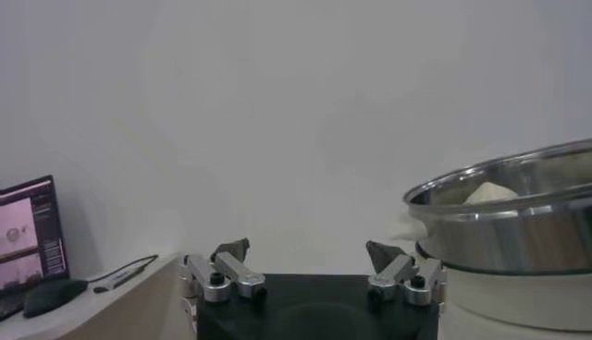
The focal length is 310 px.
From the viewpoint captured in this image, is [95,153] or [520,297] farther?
[95,153]

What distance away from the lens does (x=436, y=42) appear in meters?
0.673

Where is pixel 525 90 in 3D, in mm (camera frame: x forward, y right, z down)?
(672, 511, -189)

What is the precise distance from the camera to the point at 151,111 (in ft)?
2.393

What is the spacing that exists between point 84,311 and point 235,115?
0.462 meters

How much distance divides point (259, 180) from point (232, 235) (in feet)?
0.467

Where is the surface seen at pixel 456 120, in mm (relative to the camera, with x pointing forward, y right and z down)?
(673, 356, -121)

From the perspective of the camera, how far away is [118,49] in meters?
0.739

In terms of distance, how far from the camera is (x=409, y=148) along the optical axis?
0.678 m

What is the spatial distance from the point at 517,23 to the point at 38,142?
1.169m

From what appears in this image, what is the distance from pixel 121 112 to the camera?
2.421 ft

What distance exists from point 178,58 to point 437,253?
685mm

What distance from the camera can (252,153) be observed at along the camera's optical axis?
705mm

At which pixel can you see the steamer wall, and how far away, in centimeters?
(518, 222), 27.4 centimeters

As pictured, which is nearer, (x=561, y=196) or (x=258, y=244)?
(x=561, y=196)

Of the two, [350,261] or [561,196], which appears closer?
[561,196]

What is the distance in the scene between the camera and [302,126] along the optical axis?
0.695 m

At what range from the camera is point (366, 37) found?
684 millimetres
